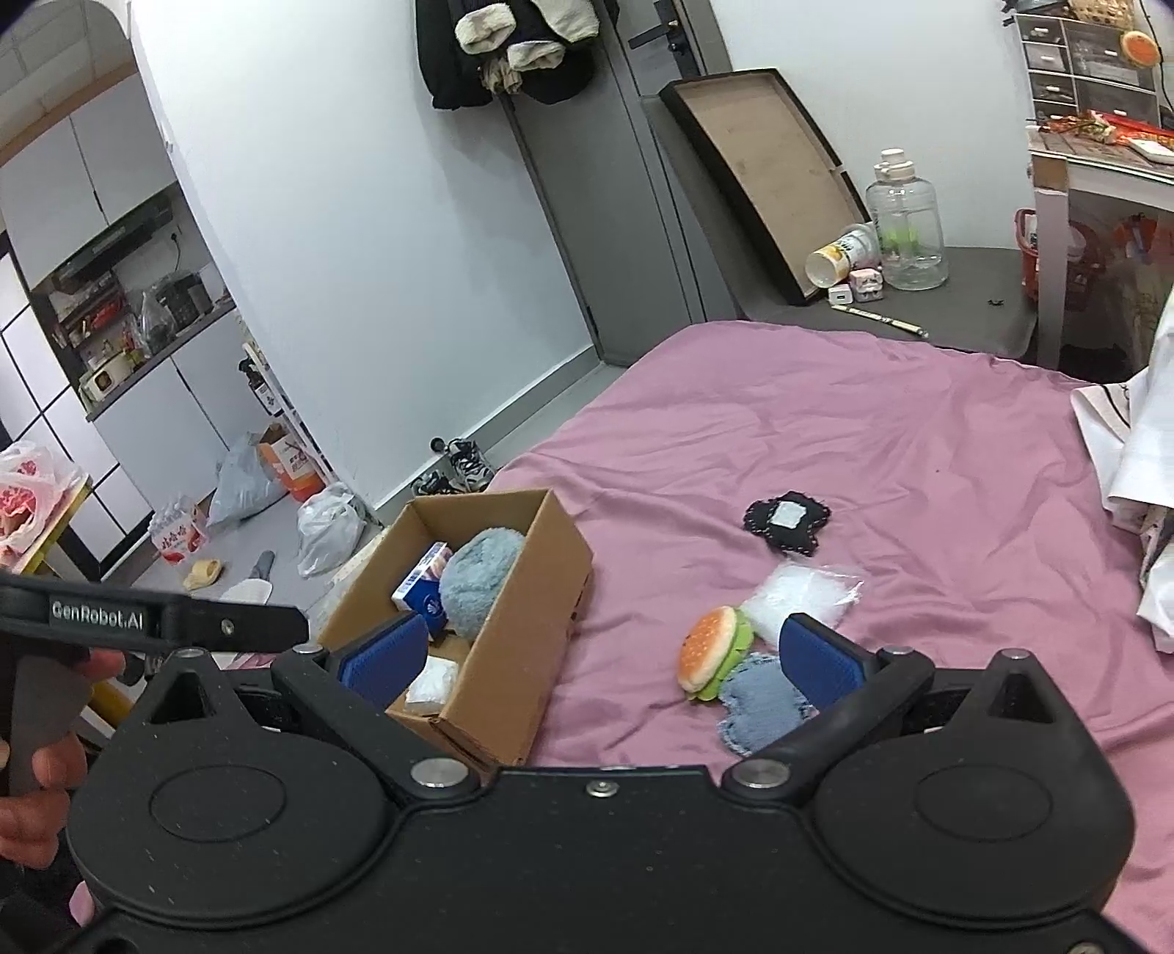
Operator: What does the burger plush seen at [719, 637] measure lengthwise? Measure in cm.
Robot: 6.0 centimeters
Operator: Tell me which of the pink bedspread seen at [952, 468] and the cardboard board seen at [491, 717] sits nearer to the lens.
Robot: The cardboard board
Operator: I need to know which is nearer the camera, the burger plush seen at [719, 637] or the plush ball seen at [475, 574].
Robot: The burger plush
